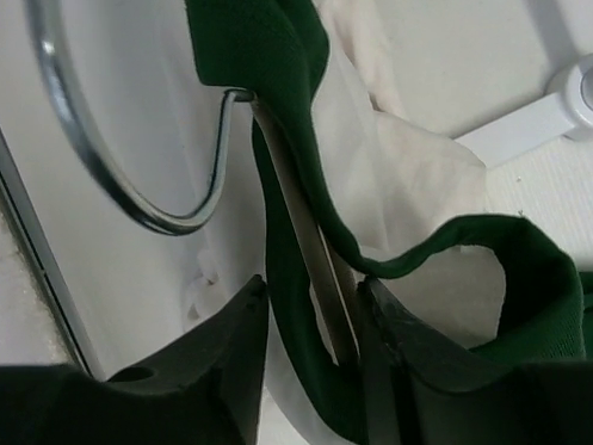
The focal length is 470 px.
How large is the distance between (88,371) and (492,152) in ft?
1.056

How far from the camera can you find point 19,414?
3.4 centimetres

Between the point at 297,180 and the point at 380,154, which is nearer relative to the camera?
the point at 297,180

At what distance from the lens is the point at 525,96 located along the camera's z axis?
33.7 cm

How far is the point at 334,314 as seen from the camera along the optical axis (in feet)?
0.480

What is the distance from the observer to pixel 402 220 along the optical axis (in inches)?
10.27

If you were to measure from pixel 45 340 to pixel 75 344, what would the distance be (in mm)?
19

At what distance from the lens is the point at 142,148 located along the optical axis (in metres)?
0.335

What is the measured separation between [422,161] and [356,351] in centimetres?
15.6

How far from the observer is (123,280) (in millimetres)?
336

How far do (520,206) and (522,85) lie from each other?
0.296 feet

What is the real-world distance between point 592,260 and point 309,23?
1.019ft

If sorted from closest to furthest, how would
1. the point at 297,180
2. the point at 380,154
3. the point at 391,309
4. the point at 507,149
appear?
the point at 391,309 < the point at 297,180 < the point at 380,154 < the point at 507,149

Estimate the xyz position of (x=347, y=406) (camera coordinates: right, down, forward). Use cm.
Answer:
(1.6, 5.8, 14.7)

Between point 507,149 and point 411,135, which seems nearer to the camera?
point 411,135

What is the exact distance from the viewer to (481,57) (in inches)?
13.23

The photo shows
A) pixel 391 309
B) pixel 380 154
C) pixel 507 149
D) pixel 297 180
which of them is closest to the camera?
pixel 391 309

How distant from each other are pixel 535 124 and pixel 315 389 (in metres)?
0.264

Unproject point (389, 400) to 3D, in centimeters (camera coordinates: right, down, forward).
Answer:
(1.8, 3.4, 9.0)

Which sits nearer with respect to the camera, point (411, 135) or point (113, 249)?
point (411, 135)

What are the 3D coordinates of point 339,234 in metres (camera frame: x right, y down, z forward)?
(0.013, 0.004, 0.143)

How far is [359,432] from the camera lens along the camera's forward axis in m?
0.149

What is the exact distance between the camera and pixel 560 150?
1.107ft
